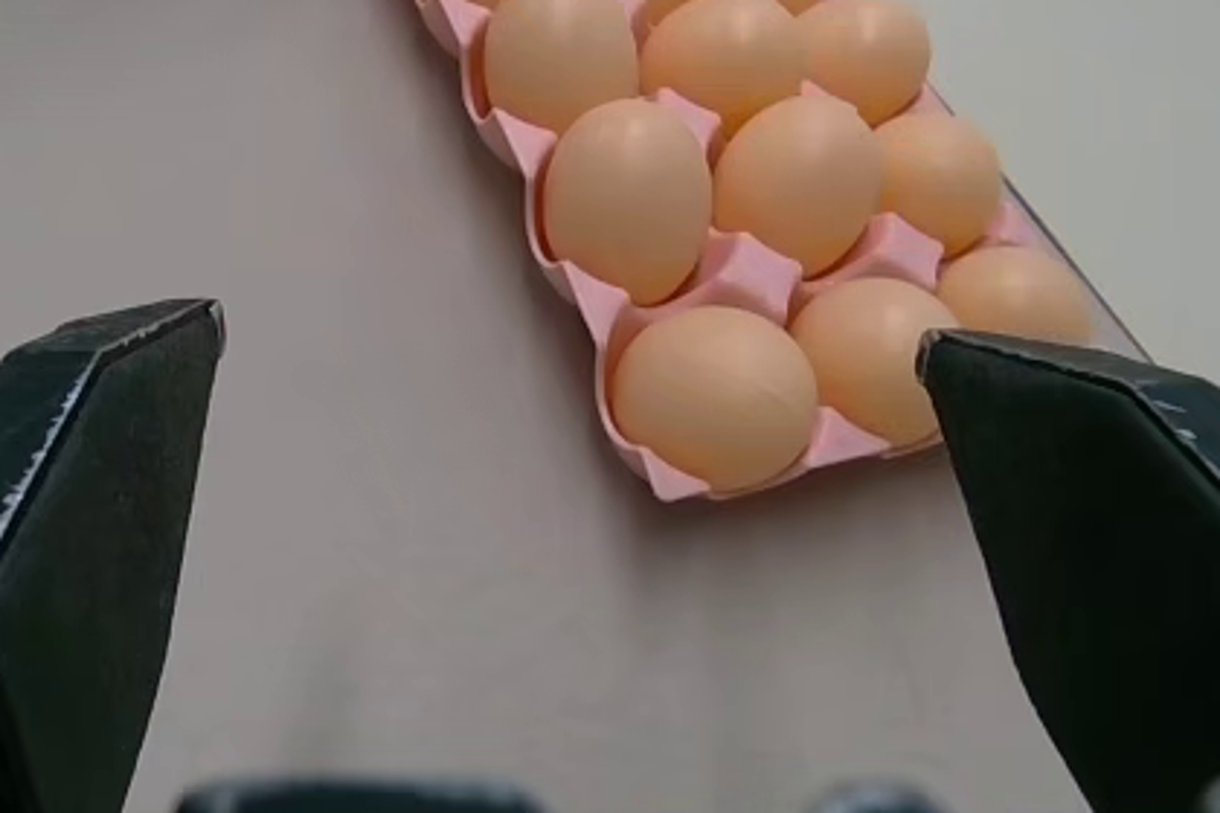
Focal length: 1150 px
required jaw opening for the smooth tan-orange oval egg at [713, 384] = 4.1 centimetres
est. distance the smooth tan-orange oval egg at [713, 384] to the egg carton at [745, 274] = 4.2 centimetres
